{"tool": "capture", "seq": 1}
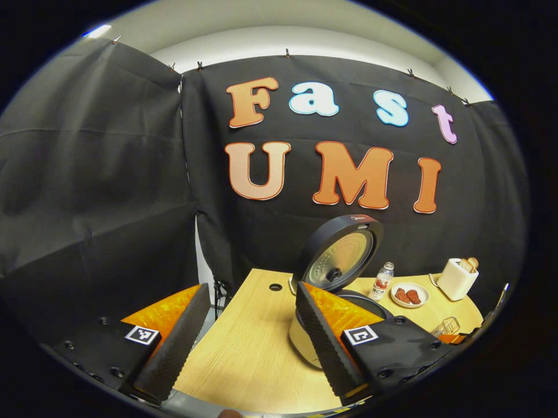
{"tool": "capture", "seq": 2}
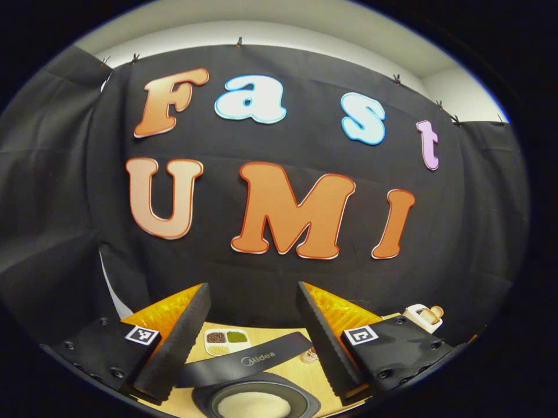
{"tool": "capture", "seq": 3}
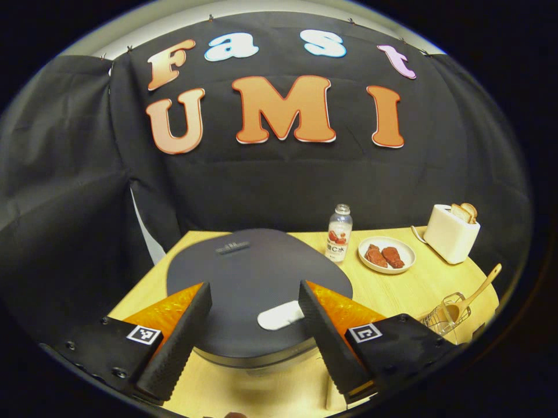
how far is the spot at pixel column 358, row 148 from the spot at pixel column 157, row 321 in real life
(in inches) 29.8 in
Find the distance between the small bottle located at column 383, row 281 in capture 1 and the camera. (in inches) 22.8 in
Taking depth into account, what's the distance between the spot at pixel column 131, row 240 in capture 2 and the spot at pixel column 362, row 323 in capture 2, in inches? 33.8 in
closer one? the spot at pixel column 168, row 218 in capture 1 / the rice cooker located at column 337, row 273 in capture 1 the rice cooker located at column 337, row 273 in capture 1
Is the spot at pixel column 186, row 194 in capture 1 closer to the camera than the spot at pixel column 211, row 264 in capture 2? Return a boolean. false
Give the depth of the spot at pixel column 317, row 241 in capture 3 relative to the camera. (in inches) 26.8 in
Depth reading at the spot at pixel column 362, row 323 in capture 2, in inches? 3.2 in
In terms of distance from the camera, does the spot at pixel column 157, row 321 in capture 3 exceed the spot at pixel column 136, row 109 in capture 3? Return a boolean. false
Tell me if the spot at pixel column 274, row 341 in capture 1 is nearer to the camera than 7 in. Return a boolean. false
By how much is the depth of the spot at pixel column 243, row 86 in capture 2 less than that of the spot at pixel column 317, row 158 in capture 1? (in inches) 11.3 in
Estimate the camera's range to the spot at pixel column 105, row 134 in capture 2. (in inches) 18.0 in
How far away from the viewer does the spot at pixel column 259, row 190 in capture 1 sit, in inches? 35.4 in
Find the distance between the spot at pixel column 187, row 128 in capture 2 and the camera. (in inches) 20.1 in
